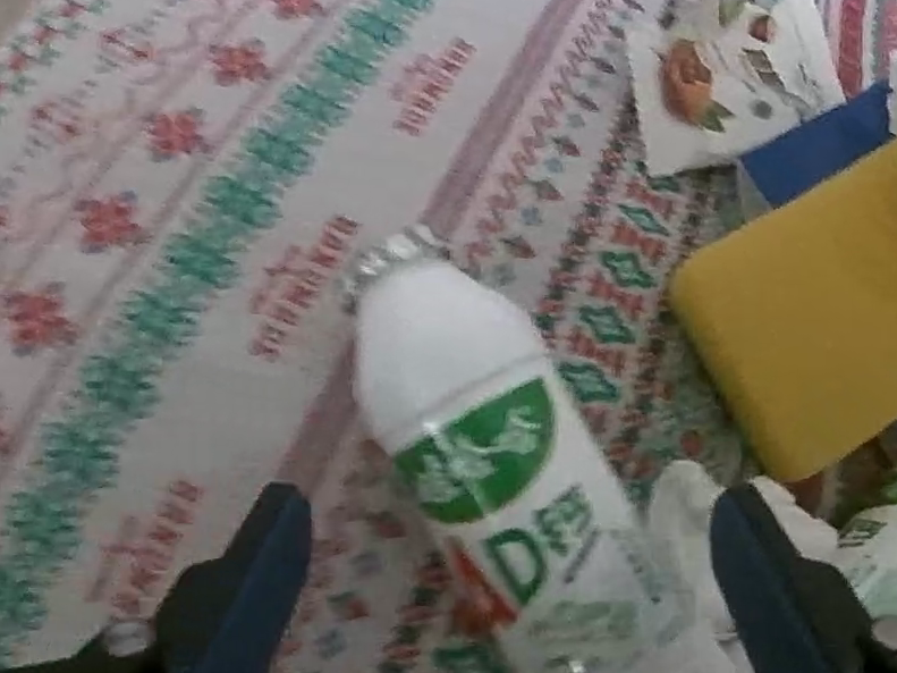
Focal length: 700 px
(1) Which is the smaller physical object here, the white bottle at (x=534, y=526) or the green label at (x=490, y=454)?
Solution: The green label.
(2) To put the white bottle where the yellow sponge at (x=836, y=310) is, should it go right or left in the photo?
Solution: Right.
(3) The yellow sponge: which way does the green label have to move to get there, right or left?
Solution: Right.
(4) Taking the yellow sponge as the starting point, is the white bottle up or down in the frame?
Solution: Down.
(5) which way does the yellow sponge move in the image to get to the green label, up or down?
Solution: Down.
